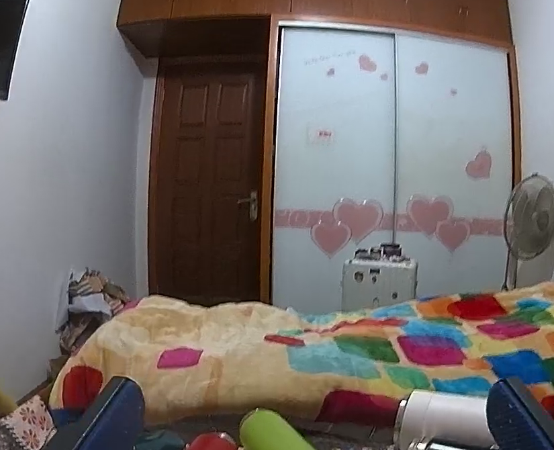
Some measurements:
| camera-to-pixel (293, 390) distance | 0.672 metres. |
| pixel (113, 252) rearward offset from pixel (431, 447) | 2.230 metres. |
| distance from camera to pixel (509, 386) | 0.092 metres. |
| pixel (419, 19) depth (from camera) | 2.234 metres. |
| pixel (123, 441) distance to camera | 0.092 metres. |
